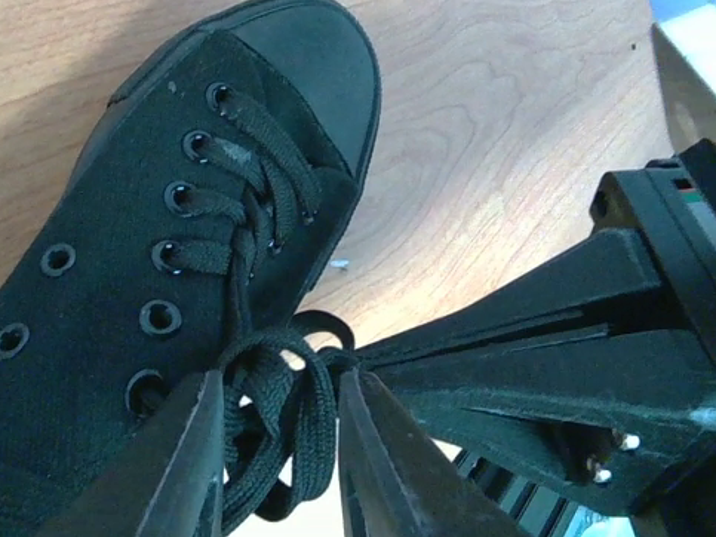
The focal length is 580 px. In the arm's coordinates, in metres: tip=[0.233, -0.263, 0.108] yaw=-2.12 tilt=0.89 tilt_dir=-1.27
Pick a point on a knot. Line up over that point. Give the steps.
Knot: at (286, 422)
Where the gripper would land: (168, 384)
Offset right in the image ≈ 0.016 m
Offset up in the image ≈ -0.008 m
Image right, in the arm's axes = (cos(yaw), sin(yaw)) = (cos(-2.12), sin(-2.12)) = (-0.522, -0.853)
Image up, in the arm's axes = (-sin(yaw), cos(yaw)) = (0.853, -0.522)
Move = offset right × image right + offset up × image up = 0.016 × (-0.522, -0.853) + (-0.008) × (0.853, -0.522) = (-0.015, -0.009) m
Goal = tip + move = (0.233, -0.263) + (-0.015, -0.009) = (0.218, -0.272) m
Distance to move = √((-0.015)² + (-0.009)²) = 0.017 m
Lined up before moving (within 0.02 m)? 0.017 < 0.02, so yes
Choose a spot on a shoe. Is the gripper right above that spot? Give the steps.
Shoe: at (200, 217)
Where the gripper would land: (168, 384)
Offset right in the image ≈ 0.014 m
Offset up in the image ≈ 0.039 m
Image right, in the arm's axes = (cos(yaw), sin(yaw)) = (cos(-2.12), sin(-2.12)) = (-0.522, -0.853)
Image up, in the arm's axes = (-sin(yaw), cos(yaw)) = (0.853, -0.522)
Move = offset right × image right + offset up × image up = 0.014 × (-0.522, -0.853) + 0.039 × (0.853, -0.522) = (0.026, -0.032) m
Goal = tip + move = (0.233, -0.263) + (0.026, -0.032) = (0.259, -0.295) m
Distance to move = √(0.026² + (-0.032)²) = 0.041 m
Lined up (within 0.02 m)? 0.041 ≥ 0.02, so no
